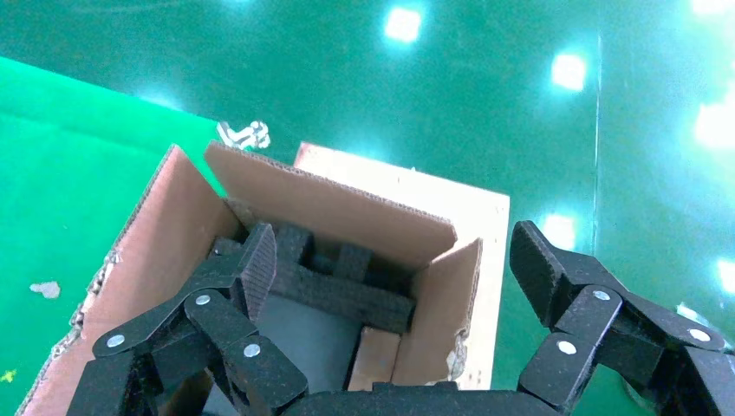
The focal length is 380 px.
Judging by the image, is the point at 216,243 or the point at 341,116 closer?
the point at 216,243

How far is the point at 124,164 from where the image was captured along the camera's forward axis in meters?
0.50

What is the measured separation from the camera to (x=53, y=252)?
0.46 meters

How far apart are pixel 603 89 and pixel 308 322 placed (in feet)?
1.90

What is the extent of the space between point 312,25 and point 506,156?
35.7 centimetres

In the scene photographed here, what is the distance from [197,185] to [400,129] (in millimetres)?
295

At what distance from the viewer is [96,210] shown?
482mm

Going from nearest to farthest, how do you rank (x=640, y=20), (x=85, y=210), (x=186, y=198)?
(x=186, y=198) → (x=85, y=210) → (x=640, y=20)

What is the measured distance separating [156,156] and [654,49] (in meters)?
0.81

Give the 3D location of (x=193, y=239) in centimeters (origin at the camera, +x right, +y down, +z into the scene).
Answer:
(-18.3, 2.8, 39.2)

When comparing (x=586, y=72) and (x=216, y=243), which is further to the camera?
(x=586, y=72)

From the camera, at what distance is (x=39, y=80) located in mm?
521

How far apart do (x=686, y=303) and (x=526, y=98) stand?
0.37 m

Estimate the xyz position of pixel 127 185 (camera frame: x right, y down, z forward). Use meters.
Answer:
(-0.320, -0.036, 0.495)

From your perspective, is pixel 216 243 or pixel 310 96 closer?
pixel 216 243

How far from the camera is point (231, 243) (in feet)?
1.39

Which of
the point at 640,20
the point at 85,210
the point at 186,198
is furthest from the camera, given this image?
the point at 640,20

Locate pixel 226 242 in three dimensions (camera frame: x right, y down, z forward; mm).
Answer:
(-161, 34, 423)

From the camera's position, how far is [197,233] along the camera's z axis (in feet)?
1.29

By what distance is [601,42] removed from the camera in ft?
2.06

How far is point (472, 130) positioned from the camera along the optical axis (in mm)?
563

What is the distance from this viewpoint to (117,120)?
51.7cm

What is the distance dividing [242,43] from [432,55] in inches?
11.44
